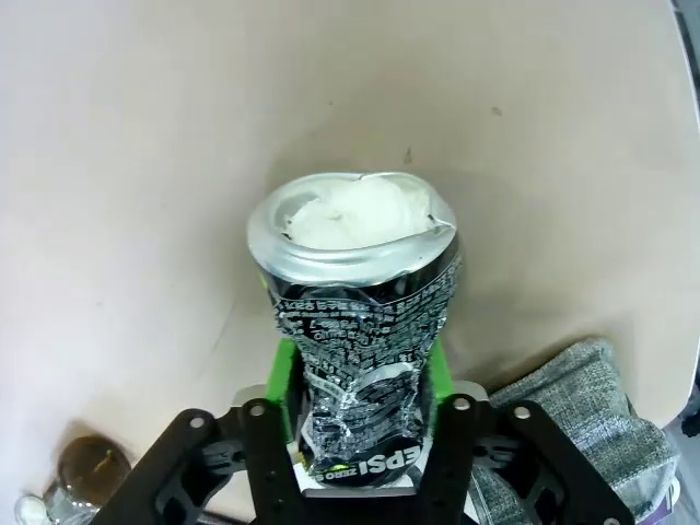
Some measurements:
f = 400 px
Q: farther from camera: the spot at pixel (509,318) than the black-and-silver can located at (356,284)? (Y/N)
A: Y.
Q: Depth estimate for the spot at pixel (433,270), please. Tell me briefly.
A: Close to 100 millimetres.
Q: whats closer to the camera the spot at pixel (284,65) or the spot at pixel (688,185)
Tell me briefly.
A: It's the spot at pixel (284,65).
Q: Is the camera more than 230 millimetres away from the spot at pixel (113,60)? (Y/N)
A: N.
